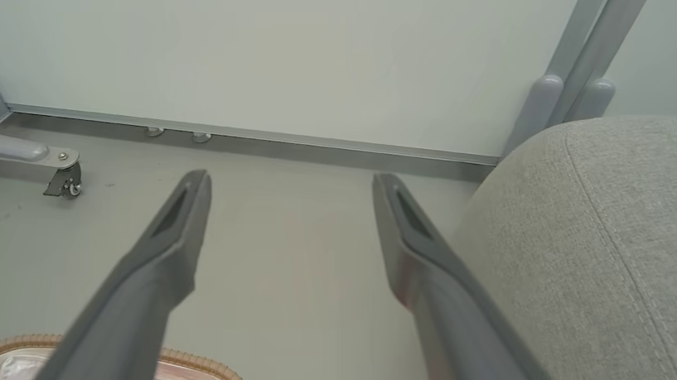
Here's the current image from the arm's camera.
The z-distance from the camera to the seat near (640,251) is 26.5 centimeters.
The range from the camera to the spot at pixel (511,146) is 68.2 centimeters.
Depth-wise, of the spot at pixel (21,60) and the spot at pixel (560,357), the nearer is the spot at pixel (560,357).
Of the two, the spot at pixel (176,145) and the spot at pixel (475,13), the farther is the spot at pixel (176,145).
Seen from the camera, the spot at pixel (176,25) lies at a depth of 56.5 centimeters.
